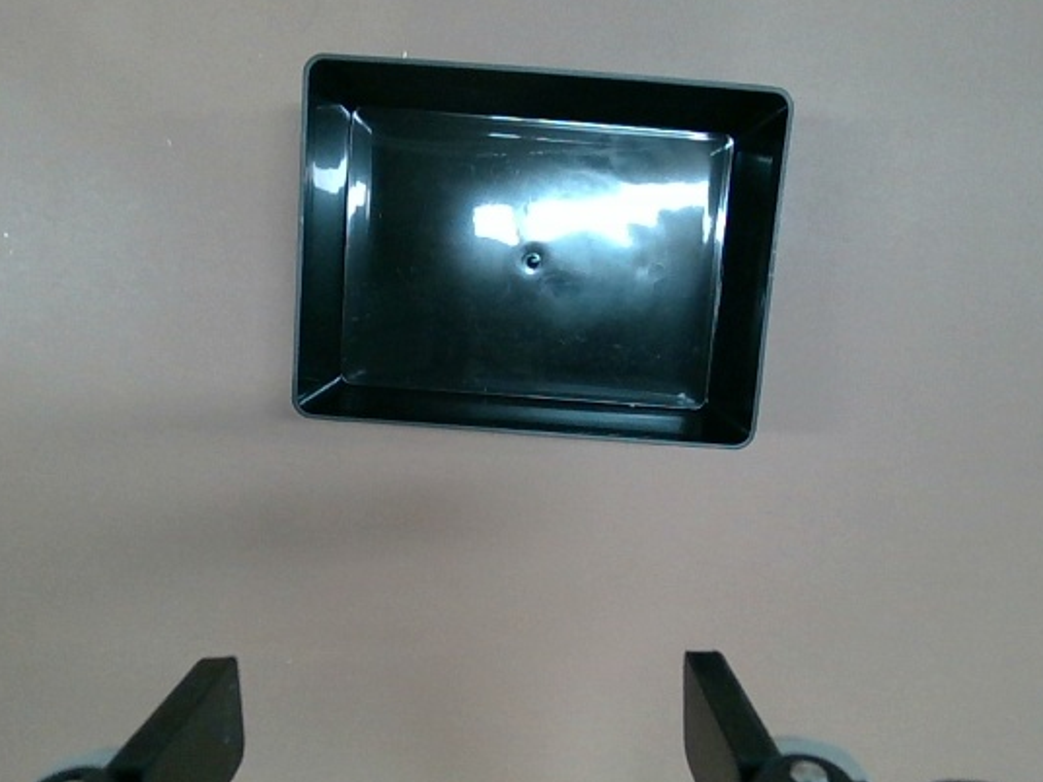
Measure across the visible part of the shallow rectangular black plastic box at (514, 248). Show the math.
True size ≈ 33.1 cm
Edge pixels: (300, 233), (770, 267)
Size in pixels = √((770 - 300)² + (267 - 233)²) = 471 px
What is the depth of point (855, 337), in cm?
60.3
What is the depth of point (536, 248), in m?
0.599
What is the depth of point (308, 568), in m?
0.639
